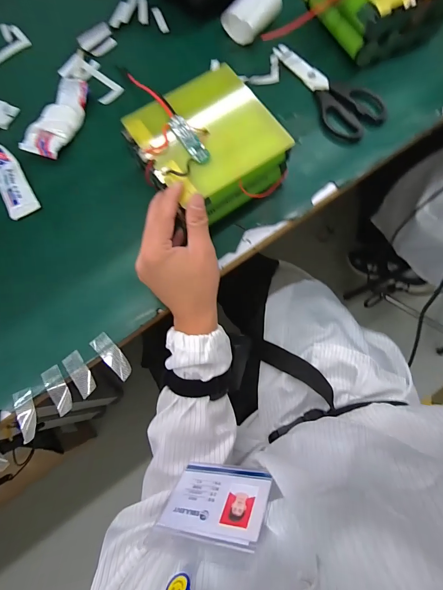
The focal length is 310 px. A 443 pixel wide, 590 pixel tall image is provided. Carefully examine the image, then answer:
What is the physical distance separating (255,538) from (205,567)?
0.041 m

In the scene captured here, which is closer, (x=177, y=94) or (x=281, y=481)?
(x=281, y=481)

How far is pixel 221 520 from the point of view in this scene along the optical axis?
25.7 centimetres

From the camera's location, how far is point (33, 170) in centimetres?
42.7

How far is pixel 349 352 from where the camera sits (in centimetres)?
44.1

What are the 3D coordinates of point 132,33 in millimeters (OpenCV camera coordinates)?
(-140, -411, 490)

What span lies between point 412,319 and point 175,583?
104.9cm

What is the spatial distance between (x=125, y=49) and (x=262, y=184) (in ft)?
1.092

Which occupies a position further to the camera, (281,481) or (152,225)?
(152,225)

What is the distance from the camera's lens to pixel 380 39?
41.6 centimetres

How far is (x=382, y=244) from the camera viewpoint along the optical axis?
82.0cm

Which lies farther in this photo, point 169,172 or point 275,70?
point 275,70

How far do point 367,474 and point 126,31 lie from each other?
2.148ft

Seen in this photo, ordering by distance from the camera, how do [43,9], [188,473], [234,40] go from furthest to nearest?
[43,9] → [234,40] → [188,473]

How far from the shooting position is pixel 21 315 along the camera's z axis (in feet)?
1.450

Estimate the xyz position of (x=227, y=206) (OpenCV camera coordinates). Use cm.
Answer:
(0.8, -10.7, 37.8)

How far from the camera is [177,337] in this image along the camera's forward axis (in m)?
0.329

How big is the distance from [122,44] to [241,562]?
665 millimetres

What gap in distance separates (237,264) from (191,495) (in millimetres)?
251

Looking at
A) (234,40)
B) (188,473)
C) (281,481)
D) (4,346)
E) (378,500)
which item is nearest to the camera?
(378,500)

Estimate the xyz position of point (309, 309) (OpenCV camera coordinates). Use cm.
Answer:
(14.7, 2.3, 51.9)

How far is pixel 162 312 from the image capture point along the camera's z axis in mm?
370

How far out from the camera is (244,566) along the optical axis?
0.721ft
